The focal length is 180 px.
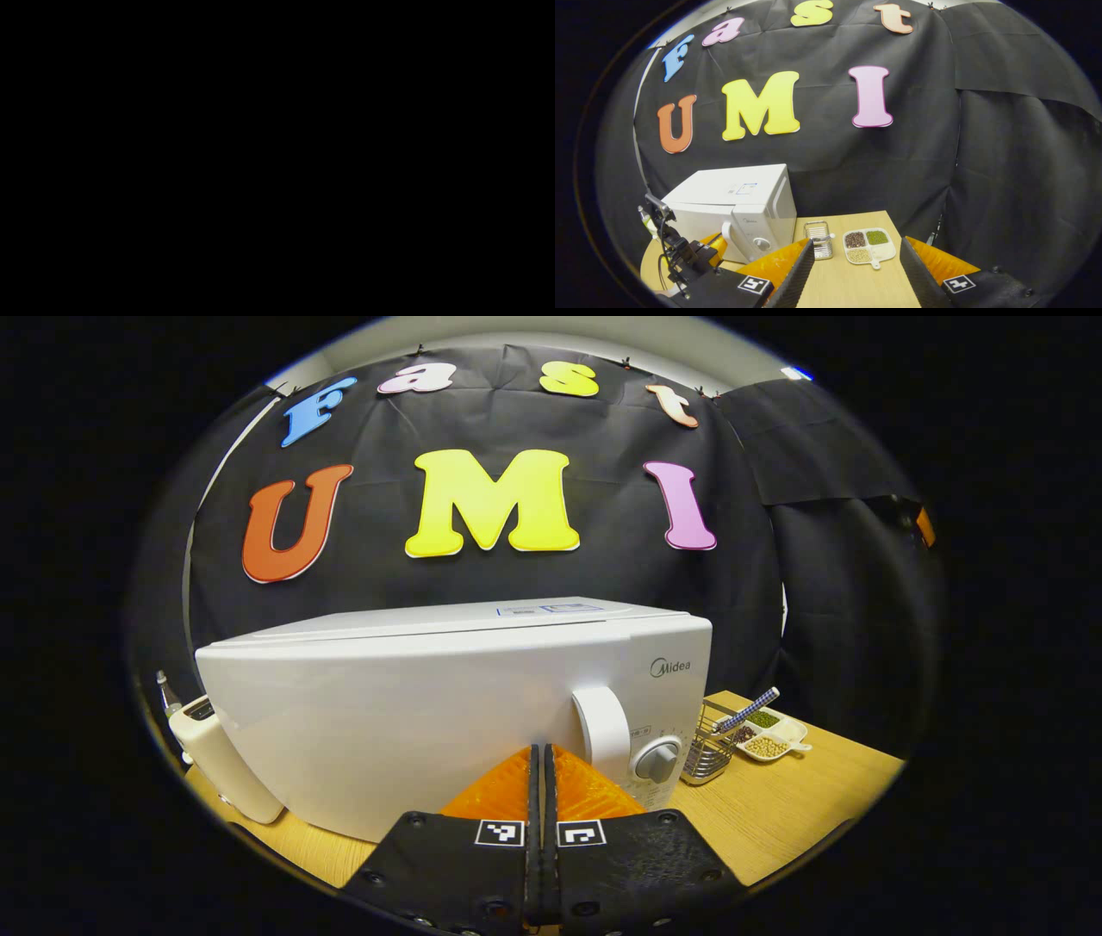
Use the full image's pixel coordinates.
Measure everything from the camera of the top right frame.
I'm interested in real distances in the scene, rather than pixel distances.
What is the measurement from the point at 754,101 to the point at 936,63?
2.911ft

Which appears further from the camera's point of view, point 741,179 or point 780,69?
point 780,69

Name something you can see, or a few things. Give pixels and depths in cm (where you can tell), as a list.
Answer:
- wire basket [817,240]
- microwave [730,213]: 33.5 cm

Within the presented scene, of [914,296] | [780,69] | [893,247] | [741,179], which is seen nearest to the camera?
[914,296]

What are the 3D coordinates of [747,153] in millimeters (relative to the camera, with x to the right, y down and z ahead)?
(-374, -14, 740)

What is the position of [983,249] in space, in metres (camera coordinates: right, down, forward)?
(0.707, 0.477, 0.425)

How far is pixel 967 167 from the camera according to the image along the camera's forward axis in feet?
2.096

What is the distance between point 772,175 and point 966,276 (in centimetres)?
56.3

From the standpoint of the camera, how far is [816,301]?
10.97 inches

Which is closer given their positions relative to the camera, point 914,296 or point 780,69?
point 914,296

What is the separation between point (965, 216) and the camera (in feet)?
2.034

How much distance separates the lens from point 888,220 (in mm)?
607

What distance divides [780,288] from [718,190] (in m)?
0.486

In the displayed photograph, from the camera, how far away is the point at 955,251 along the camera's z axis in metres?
0.621

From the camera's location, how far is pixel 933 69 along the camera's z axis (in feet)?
2.129

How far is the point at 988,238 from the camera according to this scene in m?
0.425

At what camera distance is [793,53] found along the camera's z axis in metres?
0.660

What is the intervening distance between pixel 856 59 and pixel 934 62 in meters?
0.396
